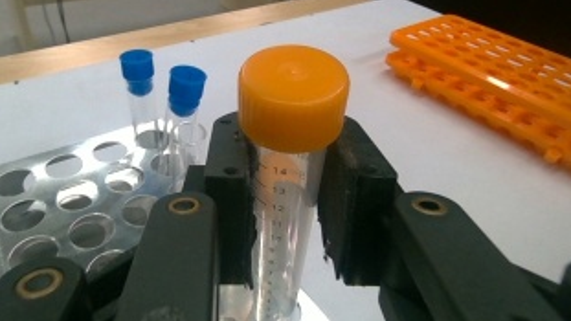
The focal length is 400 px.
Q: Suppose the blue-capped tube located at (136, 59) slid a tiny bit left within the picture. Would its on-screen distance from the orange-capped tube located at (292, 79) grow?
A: yes
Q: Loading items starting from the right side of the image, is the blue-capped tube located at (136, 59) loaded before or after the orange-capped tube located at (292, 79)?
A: after
